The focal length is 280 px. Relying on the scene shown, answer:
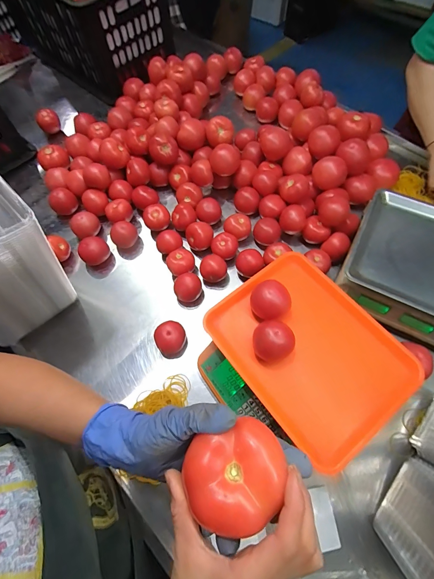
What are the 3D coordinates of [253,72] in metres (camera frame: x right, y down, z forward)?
(0.114, -0.674, 0.868)

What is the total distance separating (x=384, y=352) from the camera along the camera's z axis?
1.486 ft

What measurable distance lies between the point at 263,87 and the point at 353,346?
82.3 cm

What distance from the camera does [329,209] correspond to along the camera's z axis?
59.9 cm

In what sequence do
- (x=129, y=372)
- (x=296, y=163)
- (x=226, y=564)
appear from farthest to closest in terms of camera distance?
(x=296, y=163) > (x=129, y=372) > (x=226, y=564)

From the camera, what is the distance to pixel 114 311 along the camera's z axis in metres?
0.627

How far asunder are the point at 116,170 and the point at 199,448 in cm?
71.6

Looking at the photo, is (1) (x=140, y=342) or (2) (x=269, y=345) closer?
(2) (x=269, y=345)

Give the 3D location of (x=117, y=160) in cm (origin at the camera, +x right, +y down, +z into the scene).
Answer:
(-25.2, -32.6, 70.4)

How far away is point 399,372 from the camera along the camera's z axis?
434 millimetres

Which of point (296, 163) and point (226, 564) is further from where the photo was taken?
point (296, 163)

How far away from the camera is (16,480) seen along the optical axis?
20.9 centimetres

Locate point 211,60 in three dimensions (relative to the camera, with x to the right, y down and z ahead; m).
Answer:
(-0.019, -0.733, 0.892)

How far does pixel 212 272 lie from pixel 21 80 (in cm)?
116.1

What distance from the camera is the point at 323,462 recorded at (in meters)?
0.388

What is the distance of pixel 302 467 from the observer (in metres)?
0.227

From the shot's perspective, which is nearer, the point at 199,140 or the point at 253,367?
the point at 253,367

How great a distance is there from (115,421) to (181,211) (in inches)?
19.87

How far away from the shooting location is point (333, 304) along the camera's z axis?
498 millimetres

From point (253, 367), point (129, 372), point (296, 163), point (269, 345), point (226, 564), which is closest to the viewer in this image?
point (226, 564)

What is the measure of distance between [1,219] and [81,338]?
29.7 cm

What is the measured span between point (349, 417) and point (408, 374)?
113 mm

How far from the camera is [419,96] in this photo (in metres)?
0.645
